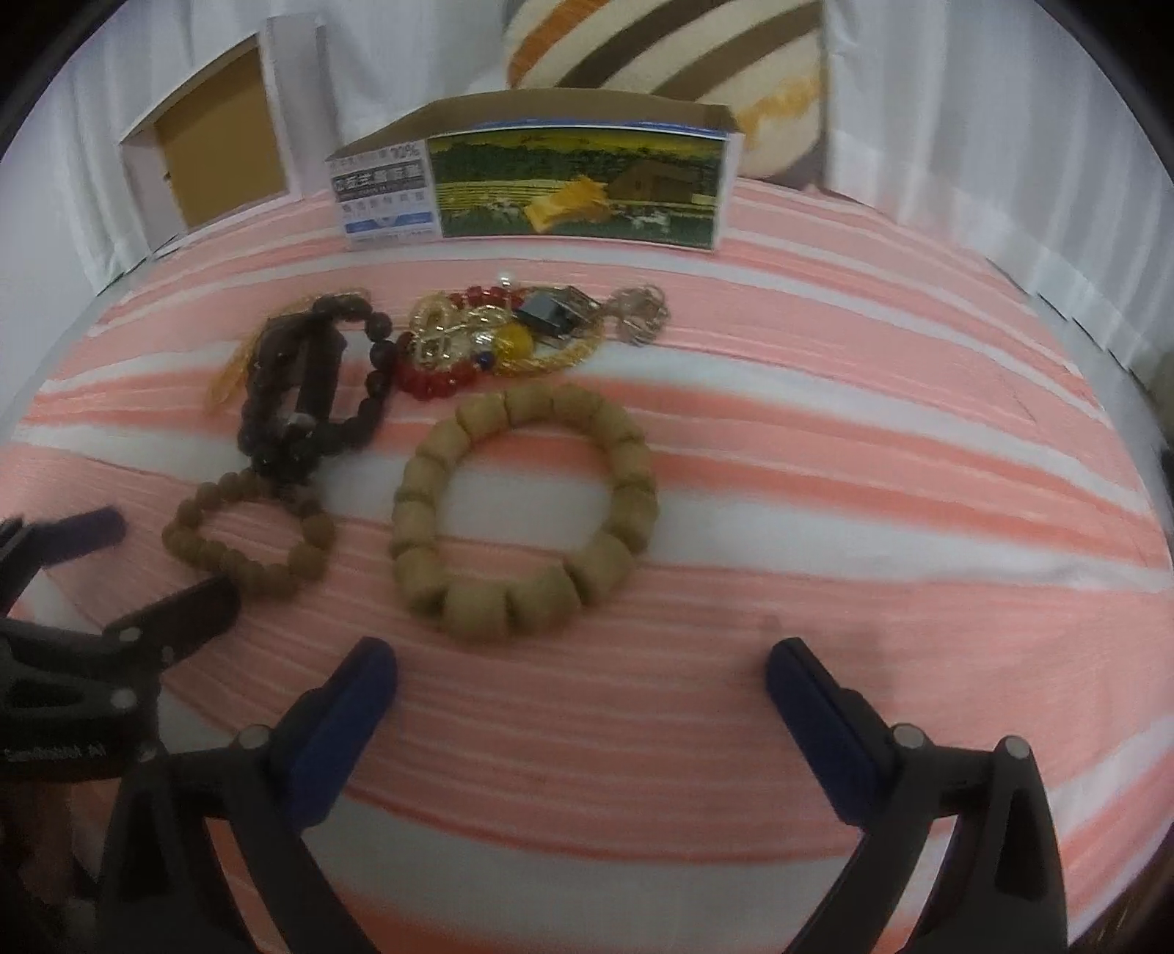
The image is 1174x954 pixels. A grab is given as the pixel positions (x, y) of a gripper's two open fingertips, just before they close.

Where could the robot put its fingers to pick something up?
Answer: [[384, 520], [666, 470]]

